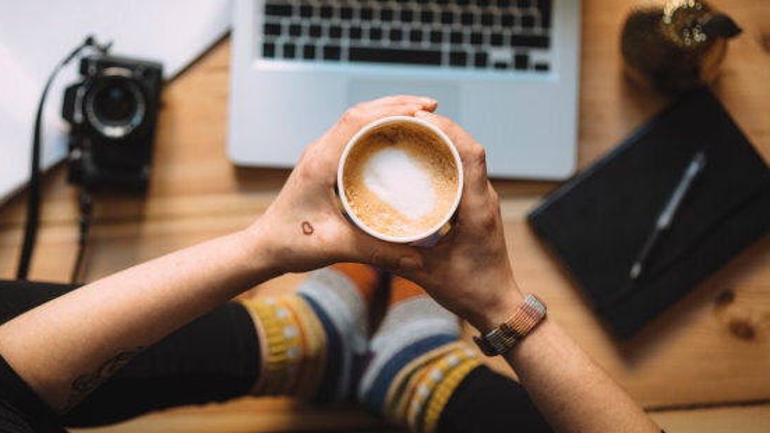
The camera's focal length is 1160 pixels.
Q1. Estimate the camera lens located at (115, 105)'s real width, not how big it looks in the image. Tell me briefly.
A1. 5.7 cm

Q2. How wide must the gripper open to fit around the white coffee cup? Tell me briefly.
A2. 9.5 cm

Q3. Set the gripper width for the wristwatch: how wide is it? Tell me briefly.
A3. My estimate is 2.0 cm.

